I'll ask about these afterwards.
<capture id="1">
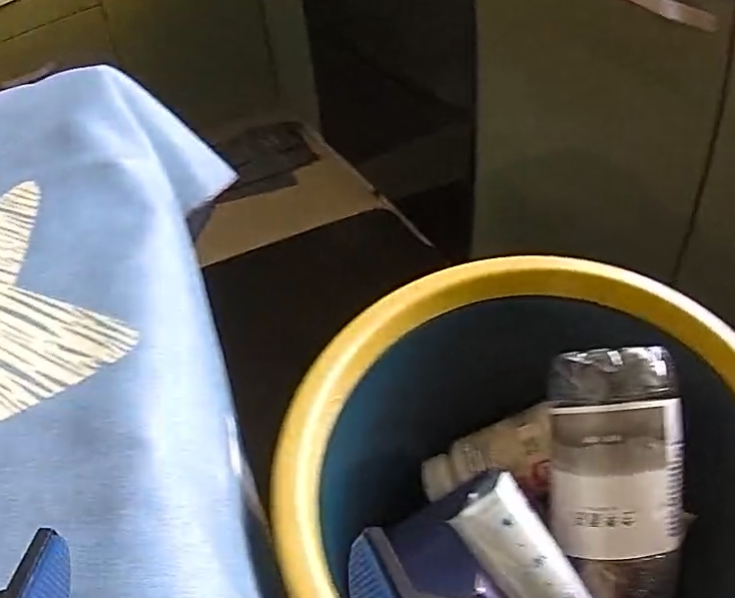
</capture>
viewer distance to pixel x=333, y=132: 145.7 centimeters.
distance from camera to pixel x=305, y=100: 152.7 centimeters.
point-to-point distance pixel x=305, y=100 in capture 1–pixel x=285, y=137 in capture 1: 17.6 centimeters.
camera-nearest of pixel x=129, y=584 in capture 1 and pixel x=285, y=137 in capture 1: Pixel x=129, y=584 in capture 1.
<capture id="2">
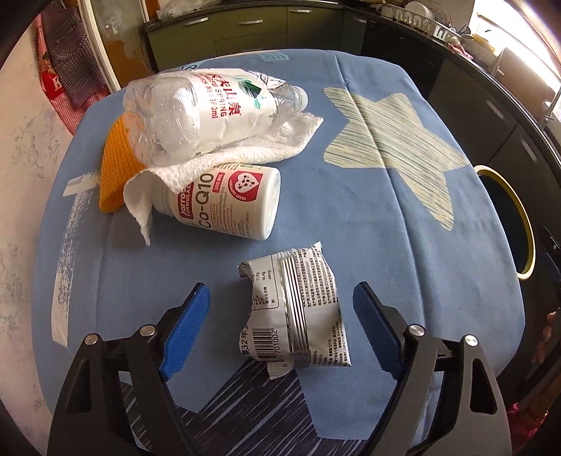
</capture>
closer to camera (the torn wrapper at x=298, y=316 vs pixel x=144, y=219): The torn wrapper at x=298, y=316.
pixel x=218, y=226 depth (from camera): 12.5 centimeters.
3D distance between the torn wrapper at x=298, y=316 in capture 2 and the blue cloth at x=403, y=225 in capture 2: 11.7 centimeters.
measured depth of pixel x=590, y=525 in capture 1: 24.9 centimeters.
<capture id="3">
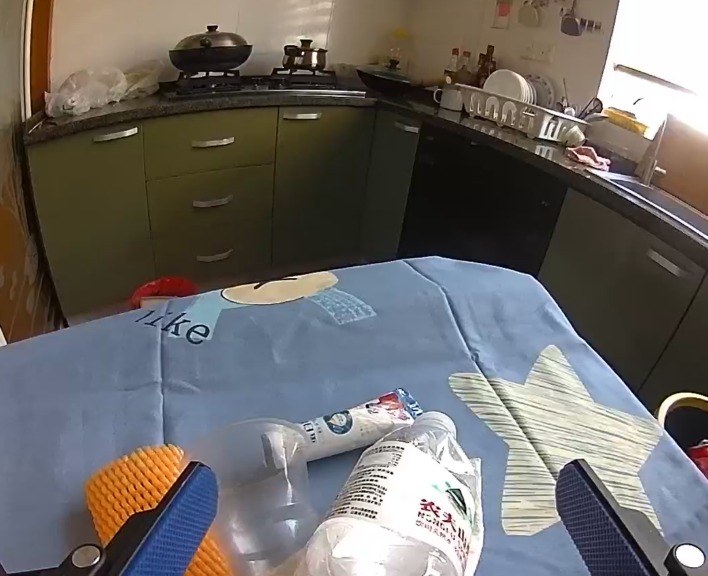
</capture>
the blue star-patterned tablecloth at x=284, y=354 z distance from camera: 32.6 centimeters.
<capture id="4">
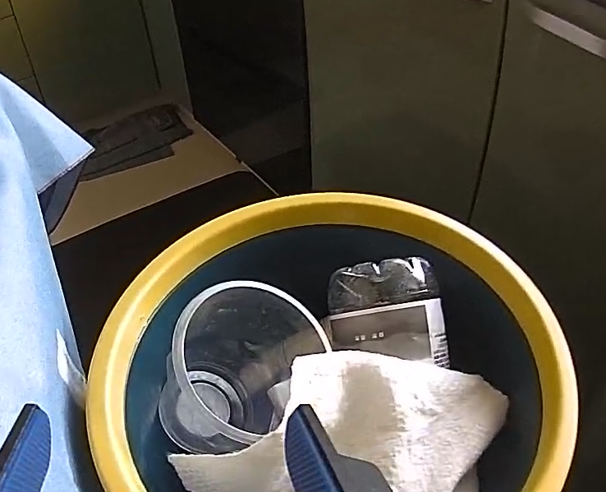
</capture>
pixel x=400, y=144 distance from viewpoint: 77.1 centimeters.
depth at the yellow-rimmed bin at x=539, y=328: 23.8 centimeters.
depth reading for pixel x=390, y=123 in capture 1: 117.8 centimeters.
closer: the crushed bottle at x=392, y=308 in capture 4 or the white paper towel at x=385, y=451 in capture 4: The white paper towel.
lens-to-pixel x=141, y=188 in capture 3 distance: 124.8 centimeters.
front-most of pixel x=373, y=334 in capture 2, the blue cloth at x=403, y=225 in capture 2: Pixel x=373, y=334 in capture 2.
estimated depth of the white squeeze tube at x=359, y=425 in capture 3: 25.7 centimeters.
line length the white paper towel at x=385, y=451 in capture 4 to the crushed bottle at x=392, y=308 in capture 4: 7.5 centimeters.
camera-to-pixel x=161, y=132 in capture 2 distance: 9.2 centimeters.
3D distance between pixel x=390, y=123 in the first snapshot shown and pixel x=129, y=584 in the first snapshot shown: 112.4 centimeters.
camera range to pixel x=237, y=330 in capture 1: 114.9 centimeters.
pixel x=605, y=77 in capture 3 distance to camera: 120.4 centimeters.
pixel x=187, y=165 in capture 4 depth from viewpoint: 143.6 centimeters.
